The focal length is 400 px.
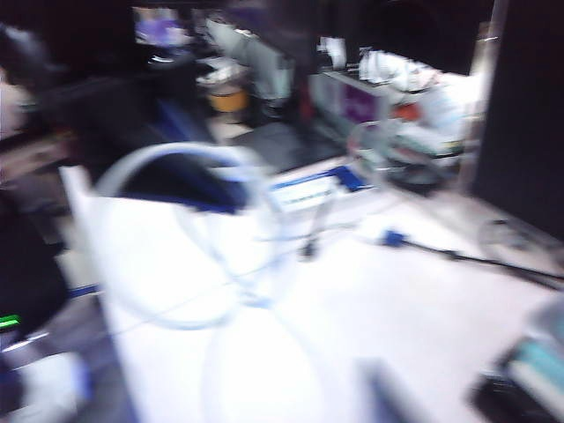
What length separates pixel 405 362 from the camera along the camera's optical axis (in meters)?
0.502

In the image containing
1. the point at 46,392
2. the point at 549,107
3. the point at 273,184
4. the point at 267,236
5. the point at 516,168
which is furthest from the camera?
the point at 273,184

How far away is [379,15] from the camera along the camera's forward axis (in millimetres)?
800

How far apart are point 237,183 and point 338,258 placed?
497 mm

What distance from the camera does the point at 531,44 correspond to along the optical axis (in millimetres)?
339

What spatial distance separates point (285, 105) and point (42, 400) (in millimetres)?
785

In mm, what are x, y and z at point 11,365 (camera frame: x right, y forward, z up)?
(-341, 496, -192)

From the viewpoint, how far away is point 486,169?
43.1cm

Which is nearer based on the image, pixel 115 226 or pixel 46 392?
pixel 46 392

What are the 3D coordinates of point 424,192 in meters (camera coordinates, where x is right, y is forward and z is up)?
(0.261, 0.763, 0.034)

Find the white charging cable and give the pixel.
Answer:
(188, 149)

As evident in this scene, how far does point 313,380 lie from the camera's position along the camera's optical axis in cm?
49.3

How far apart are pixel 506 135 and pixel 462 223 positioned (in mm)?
340

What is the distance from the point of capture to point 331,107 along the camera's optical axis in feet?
3.064

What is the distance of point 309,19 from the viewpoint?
70.2 centimetres

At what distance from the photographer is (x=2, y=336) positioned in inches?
18.36

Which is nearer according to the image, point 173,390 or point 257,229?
point 173,390

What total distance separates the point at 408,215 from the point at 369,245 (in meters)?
0.111
